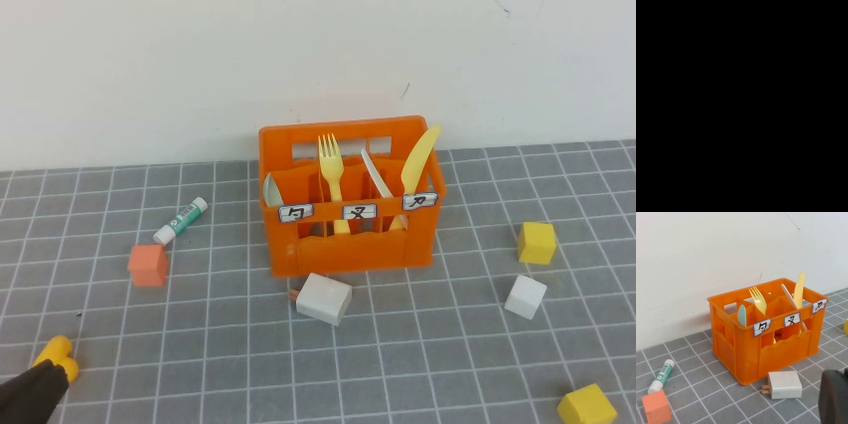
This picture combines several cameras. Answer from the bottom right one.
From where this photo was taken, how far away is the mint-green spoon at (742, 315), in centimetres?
47.5 cm
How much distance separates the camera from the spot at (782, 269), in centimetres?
71.5 cm
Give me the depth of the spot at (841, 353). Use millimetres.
596 mm
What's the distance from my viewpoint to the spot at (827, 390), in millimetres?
103 mm
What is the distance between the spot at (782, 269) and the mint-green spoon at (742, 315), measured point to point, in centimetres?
29.1 cm
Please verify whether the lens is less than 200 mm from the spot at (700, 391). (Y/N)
N
